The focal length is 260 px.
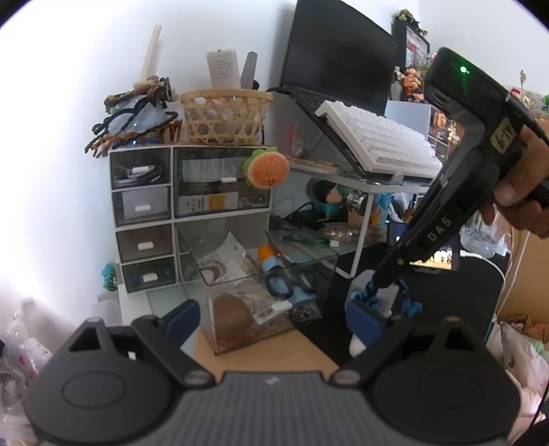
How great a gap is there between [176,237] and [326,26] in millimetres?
487

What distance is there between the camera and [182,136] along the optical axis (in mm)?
337

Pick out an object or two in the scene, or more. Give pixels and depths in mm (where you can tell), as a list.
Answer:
- cord [408, 305]
- drawer [261, 274]: 217 mm

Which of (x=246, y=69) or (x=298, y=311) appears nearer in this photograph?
(x=298, y=311)

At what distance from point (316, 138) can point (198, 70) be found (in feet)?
0.928

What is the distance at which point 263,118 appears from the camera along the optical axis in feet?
0.990

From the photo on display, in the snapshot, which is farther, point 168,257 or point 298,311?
point 168,257

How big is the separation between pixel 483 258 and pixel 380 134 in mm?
474

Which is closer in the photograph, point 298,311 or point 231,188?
point 298,311

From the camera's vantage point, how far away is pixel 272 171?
321 mm

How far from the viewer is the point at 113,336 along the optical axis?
0.258 feet

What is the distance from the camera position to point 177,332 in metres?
0.109

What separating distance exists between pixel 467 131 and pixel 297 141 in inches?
10.78

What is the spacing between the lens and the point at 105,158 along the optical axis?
1.107 ft

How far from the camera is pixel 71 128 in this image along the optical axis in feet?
0.921

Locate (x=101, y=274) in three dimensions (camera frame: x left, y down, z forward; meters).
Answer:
(0.329, 0.062, 0.402)

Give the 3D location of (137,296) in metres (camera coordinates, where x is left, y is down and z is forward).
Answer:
(0.180, 0.073, 0.297)

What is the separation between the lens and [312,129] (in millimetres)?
517
